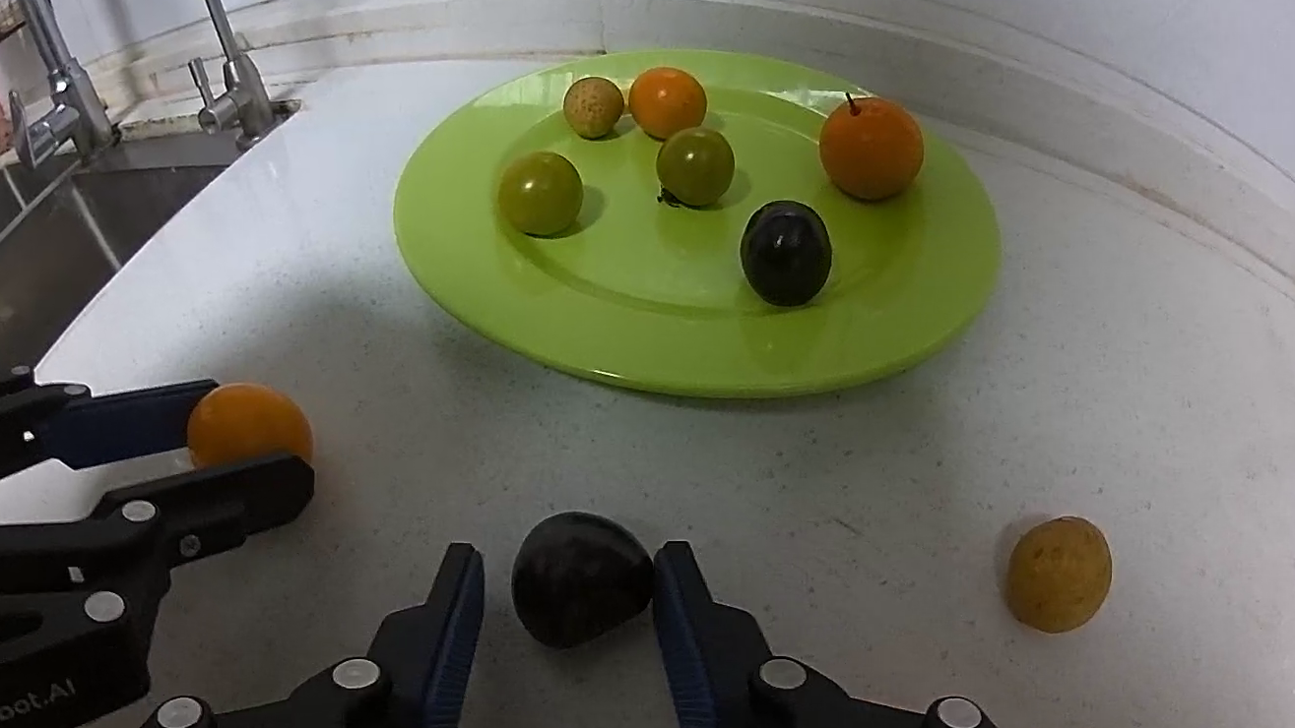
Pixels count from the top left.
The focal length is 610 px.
How far should the jaws open to grab the dark fruit at (583, 574) (inches)?

1.1 inches

What's the depth to the plate (inches)?

6.9 inches

Range to the small orange fruit at (873, 144) (inches)?

7.0 inches

